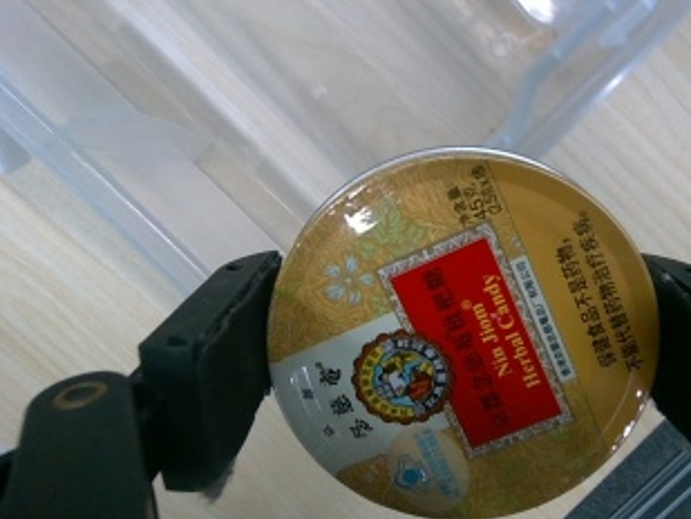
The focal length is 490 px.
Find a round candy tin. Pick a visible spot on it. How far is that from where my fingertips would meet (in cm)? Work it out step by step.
Where the fingertips would meet: at (451, 280), depth ≈ 11.2 cm
Round candy tin: at (464, 312), depth ≈ 7.3 cm
Ahead = object depth − fingertip depth = 7.3 − 11.2 = -3.9 cm
Right of the fingertips ≈ -0.1 cm
Down from the fingertips ≈ 0.2 cm
Straight-line distance = √(ahead² + right² + down²) = √((-3.9)² + (-0.1)² + 0.2²) = 3.9 cm
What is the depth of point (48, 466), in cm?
4.9
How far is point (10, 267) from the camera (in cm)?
23.7
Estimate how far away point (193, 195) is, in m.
0.24
